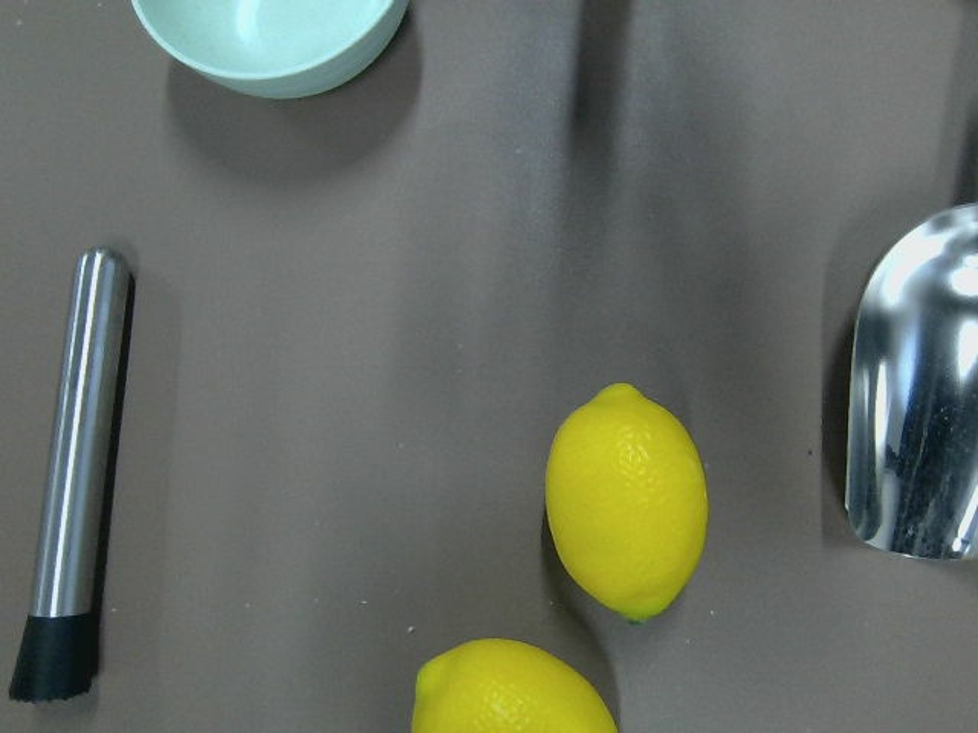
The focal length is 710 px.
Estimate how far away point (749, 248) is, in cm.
33.5
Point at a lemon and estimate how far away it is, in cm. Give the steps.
Position in the image: (627, 484)
Opposite edges: (553, 442), (699, 558)
Size in pixels = √((699 − 553)² + (558 − 442)²) = 186 px
Real size ≈ 7.1 cm
Distance = focal length × real size ÷ size in pixels = 710 × 7.1 ÷ 186 = 27.1 cm
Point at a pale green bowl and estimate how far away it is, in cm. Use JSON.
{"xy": [280, 49], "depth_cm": 36.5}
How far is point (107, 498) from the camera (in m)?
0.343
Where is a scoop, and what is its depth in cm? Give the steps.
Position in the image: (911, 466)
Opposite edges: (911, 231), (911, 555)
Size in pixels = 555 − 231 = 324 px
Real size ≈ 13.8 cm
Distance = focal length × real size ÷ size in pixels = 710 × 13.8 ÷ 324 = 30.2 cm
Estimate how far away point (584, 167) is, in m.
0.347
